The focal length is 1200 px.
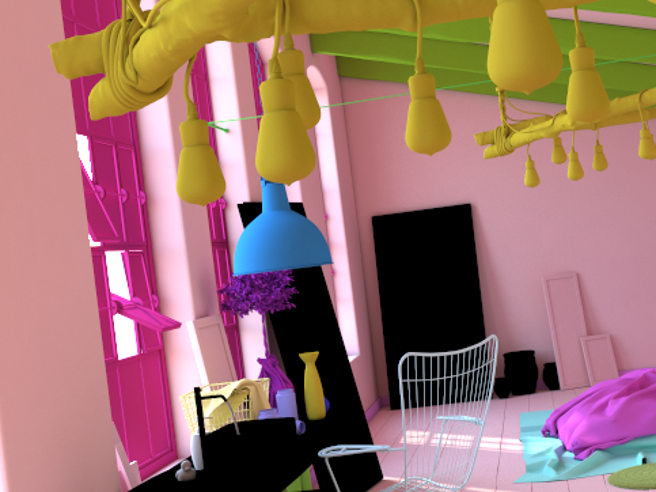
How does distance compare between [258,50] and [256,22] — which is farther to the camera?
[258,50]

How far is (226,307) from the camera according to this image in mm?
7134

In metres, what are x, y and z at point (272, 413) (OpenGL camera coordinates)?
(-0.28, -0.84, -6.07)

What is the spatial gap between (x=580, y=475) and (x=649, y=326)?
5366mm

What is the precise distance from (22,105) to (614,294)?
9792mm

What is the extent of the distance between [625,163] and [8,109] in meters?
9.89

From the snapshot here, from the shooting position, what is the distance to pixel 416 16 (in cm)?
264

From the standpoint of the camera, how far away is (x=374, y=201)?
13902mm

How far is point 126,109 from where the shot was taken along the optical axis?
106 inches

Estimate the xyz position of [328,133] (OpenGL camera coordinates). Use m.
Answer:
(0.00, 1.20, -12.93)

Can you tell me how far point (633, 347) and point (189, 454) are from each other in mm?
7836

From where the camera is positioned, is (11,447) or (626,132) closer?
(11,447)

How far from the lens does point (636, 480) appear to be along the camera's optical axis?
25.8 feet

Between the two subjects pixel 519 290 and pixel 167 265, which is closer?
pixel 167 265

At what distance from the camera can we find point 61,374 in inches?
191

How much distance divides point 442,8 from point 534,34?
1.11 metres

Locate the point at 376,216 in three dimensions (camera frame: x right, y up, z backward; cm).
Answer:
(57, 33, -1384)

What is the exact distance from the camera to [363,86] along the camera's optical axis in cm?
1392

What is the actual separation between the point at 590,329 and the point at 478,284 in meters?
1.37

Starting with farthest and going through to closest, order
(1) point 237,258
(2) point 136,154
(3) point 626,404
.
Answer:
(3) point 626,404 > (2) point 136,154 > (1) point 237,258

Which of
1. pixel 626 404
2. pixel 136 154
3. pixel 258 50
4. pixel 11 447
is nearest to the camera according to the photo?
pixel 11 447

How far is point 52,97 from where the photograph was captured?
16.8 feet

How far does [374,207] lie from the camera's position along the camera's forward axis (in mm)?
13904
